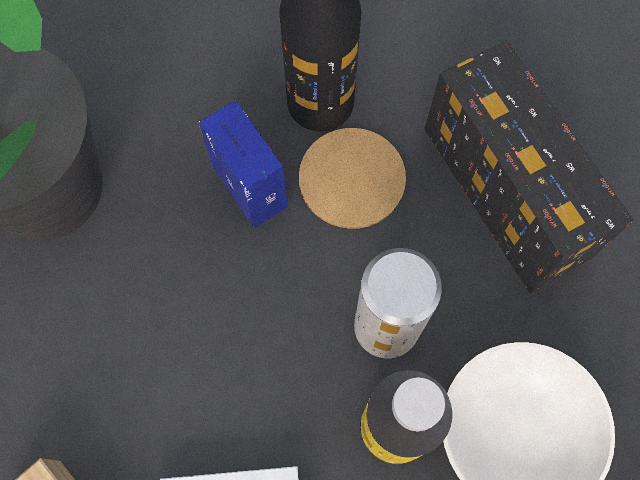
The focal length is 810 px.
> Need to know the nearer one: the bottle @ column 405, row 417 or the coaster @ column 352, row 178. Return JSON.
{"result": "bottle"}
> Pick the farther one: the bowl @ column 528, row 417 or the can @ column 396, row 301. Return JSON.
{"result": "bowl"}
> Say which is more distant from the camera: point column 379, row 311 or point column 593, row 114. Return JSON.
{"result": "point column 593, row 114"}
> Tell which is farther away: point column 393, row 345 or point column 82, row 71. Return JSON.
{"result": "point column 82, row 71"}
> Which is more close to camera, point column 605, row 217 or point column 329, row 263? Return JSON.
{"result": "point column 605, row 217"}
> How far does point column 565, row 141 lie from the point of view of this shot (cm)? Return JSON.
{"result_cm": 59.8}
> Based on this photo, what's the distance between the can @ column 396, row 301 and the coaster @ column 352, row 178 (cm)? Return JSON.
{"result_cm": 19.3}
